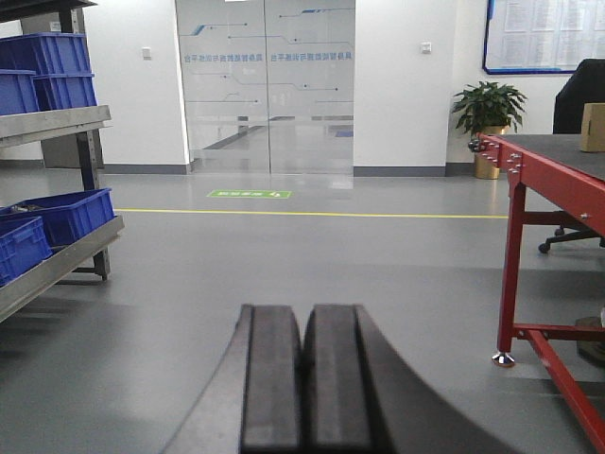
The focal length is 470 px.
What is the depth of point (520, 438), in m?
1.356
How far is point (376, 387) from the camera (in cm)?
8.2
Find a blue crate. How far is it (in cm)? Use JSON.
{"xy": [24, 246], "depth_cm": 171.7}
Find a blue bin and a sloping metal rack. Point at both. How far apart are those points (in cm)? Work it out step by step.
Blue bin: pixel (17, 94), depth ≈ 161.3 cm
Sloping metal rack: pixel (24, 128), depth ≈ 161.6 cm
Offset in the image plane ≈ 11.8 cm
Depth offset = 161.6 - 161.3 = 0.3 cm
Straight-line distance = sqrt(offset in the image plane^2 + depth offset^2) = sqrt(11.8^2 + 0.3^2) = 11.8 cm
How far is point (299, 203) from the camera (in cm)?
386.0
